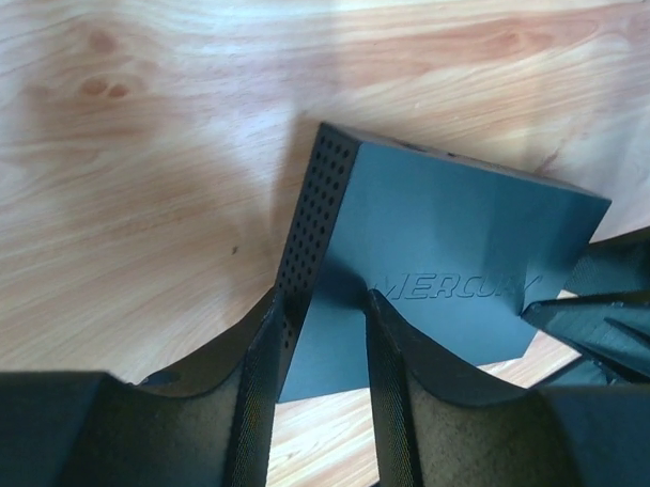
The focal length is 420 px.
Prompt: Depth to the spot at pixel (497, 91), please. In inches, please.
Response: 6.6

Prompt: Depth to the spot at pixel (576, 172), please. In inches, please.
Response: 8.8

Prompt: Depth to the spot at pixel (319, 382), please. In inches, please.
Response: 6.3

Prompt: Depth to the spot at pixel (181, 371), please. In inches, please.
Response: 3.1

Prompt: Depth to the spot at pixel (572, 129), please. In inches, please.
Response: 8.0

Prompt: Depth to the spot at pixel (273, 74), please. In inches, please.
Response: 4.8

